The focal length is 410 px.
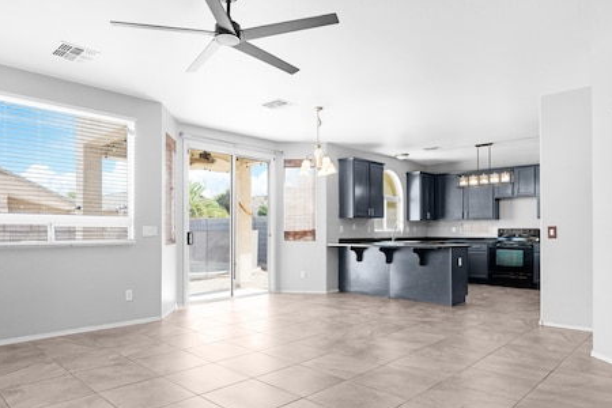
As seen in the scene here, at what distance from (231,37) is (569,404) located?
10.2 ft

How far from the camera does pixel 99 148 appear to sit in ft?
14.4

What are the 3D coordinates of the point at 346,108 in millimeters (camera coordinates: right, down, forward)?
(490, -1226, 5450)

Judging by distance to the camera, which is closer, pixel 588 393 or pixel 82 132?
pixel 588 393

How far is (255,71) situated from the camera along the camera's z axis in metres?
4.07

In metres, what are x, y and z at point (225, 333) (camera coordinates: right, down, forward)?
(-0.86, 1.37, 4.21)

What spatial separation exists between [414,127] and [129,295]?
15.5ft

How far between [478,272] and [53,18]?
28.2 feet

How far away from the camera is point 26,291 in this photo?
369cm

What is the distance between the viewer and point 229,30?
8.42ft

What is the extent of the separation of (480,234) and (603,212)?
6.60 metres

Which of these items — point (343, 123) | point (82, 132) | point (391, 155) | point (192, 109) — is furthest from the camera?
point (391, 155)

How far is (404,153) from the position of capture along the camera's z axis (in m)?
8.74

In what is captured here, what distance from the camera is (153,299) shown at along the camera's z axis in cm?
472

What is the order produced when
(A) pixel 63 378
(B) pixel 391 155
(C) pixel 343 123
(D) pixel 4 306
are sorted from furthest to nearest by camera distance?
1. (B) pixel 391 155
2. (C) pixel 343 123
3. (D) pixel 4 306
4. (A) pixel 63 378

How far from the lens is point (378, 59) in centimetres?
394

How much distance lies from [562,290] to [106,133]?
5.31 m

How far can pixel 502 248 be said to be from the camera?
864cm

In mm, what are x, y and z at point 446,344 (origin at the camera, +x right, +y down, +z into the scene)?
(1307, 1333, 4010)

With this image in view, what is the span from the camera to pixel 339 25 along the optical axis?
3.25 metres

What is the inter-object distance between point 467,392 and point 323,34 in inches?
111

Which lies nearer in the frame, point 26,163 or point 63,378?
point 63,378
